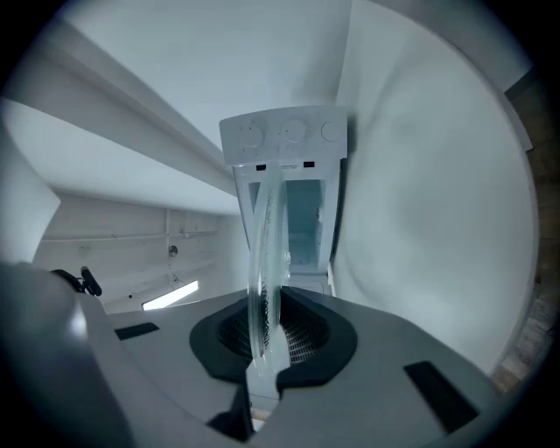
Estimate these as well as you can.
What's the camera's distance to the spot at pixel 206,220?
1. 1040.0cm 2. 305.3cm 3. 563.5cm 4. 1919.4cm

2. 305.3cm

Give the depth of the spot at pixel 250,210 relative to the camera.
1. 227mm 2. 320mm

2. 320mm

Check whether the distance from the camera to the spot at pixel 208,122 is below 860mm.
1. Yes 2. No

1. Yes

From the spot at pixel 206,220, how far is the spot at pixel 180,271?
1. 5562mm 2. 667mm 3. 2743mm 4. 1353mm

4. 1353mm

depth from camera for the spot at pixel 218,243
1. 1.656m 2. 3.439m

2. 3.439m

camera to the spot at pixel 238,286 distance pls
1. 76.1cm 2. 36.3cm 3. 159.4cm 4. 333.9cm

4. 333.9cm

